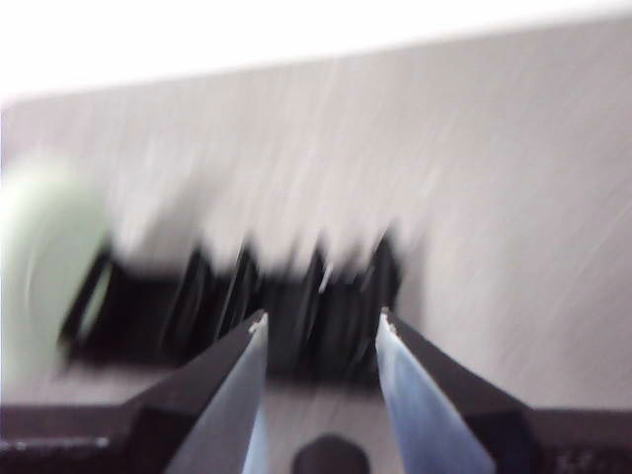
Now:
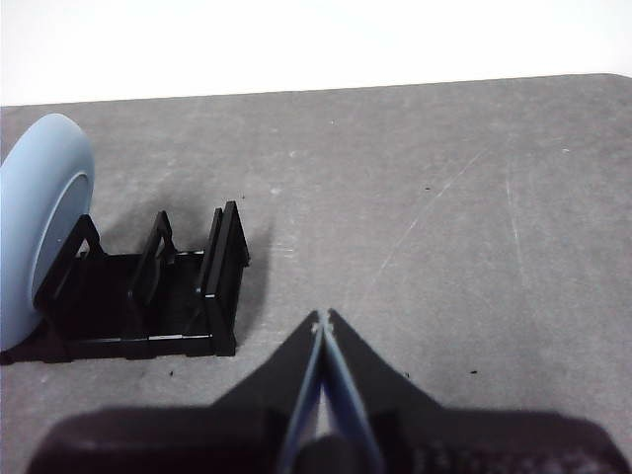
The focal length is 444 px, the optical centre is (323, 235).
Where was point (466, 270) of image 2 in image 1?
out of view
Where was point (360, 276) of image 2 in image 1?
[532, 313]
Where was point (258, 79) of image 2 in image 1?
[396, 34]
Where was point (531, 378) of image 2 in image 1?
out of view
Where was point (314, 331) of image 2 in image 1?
on the gripper
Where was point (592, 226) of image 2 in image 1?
out of view
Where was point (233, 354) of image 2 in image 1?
hidden
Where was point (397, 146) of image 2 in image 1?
[574, 123]
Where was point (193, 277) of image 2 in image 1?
[347, 303]
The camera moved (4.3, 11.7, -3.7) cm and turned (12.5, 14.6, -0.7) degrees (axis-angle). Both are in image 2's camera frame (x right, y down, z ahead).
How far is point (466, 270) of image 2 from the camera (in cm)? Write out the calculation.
Match in image 1: out of view, so can't triangulate
Depth by eye ≈ 43.9 cm
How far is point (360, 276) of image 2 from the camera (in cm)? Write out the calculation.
Match in image 1: (532, 313)
Lens distortion: small
With the camera's turn undone = (532, 313) rotated by (-12.5, -14.6, 0.7) degrees = (413, 410)
Shift in y = 410 - 276 = 134 px
Pixels from centre = 410 - 235 = 175 px
Depth = (focal length · move down - pixels from centre · move ahead) / shift = (444 · 11.7 - 175 · (-3.7)) / 134 = (5194.8 - (-647.5)) / 134 = 5842.3 / 134 = 43.6 cm
